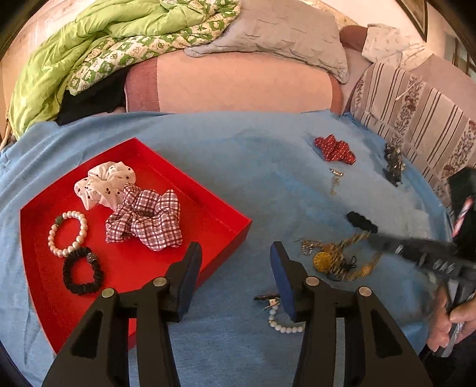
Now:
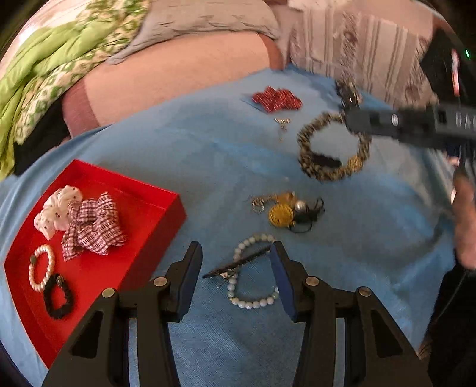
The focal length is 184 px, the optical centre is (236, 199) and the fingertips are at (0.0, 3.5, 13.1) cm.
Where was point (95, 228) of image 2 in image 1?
[156, 223]
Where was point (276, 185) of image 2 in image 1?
[324, 235]
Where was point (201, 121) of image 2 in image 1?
[267, 146]
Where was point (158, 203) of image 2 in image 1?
[223, 219]
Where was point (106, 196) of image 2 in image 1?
[172, 194]
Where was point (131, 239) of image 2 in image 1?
[187, 244]
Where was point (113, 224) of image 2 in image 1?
[177, 226]
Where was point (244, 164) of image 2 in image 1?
[300, 206]
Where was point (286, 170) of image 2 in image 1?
[333, 223]
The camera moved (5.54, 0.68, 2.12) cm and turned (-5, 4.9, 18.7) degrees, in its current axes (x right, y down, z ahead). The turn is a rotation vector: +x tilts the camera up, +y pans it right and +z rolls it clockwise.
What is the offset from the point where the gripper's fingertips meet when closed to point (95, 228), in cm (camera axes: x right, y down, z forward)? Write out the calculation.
In image 1: (156, 223)
Lens distortion: too large to triangulate
Depth by eye ≈ 13.7 cm
Right of the camera ≈ -13.6 cm
Down from the camera ≈ 2.8 cm
Offset = (right, down, depth) - fingertips = (-13.6, 2.8, 13.7) - (0.0, 3.5, 13.1) = (-13.6, -0.7, 0.6) cm
If I closed now, would that point be between the fingertips? no
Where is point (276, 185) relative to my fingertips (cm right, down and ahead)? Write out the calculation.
In image 1: (324, 235)
Lens distortion: too large to triangulate
Depth by eye ≈ 20.9 cm
Right of the camera = (x - centre x) * depth / focal length = (276 - 236) * 20.9 / 184 = 4.5 cm
Down from the camera = (y - centre y) * depth / focal length = (185 - 199) * 20.9 / 184 = -1.6 cm
Offset = (right, down, depth) - fingertips = (4.5, -1.6, 20.9) - (0.0, 3.5, 13.1) = (4.5, -5.1, 7.8) cm
If I closed now, would that point be between the fingertips? no
